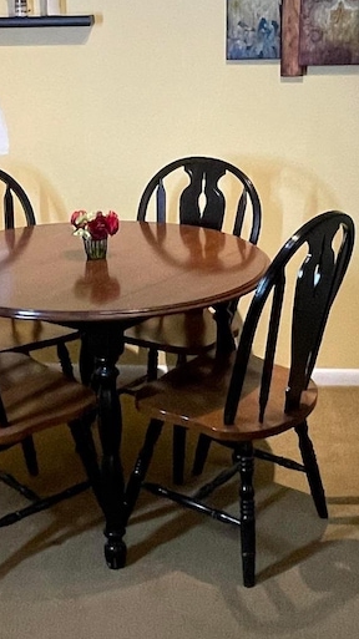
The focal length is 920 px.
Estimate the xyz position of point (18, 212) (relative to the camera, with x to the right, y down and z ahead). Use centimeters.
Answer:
(-63, -42, 354)

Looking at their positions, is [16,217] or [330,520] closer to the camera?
[330,520]

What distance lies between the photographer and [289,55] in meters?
3.30

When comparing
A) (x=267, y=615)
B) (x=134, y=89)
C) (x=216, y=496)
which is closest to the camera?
(x=267, y=615)

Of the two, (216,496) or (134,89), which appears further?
(134,89)

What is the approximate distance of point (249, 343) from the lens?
225 centimetres

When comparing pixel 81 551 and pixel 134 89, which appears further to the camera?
pixel 134 89

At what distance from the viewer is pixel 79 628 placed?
2.26 metres

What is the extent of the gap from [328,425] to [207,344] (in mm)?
764

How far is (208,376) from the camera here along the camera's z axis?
8.54 ft

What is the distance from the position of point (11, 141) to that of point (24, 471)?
1279mm

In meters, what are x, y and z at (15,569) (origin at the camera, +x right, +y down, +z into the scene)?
(-0.44, 0.66, 2.48)

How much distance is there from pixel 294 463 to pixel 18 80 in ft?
5.77

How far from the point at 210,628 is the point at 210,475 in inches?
29.1

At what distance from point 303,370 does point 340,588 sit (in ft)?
1.83

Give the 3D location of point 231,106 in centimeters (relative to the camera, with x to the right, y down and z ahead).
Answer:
(19, -80, 338)

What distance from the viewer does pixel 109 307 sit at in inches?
88.1

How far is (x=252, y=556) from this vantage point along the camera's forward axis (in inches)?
94.2

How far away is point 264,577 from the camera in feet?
8.06

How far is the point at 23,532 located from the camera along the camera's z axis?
8.67ft

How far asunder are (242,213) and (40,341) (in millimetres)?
852

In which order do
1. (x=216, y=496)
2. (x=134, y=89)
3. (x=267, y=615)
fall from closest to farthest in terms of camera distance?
(x=267, y=615), (x=216, y=496), (x=134, y=89)

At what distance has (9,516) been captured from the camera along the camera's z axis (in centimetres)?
241
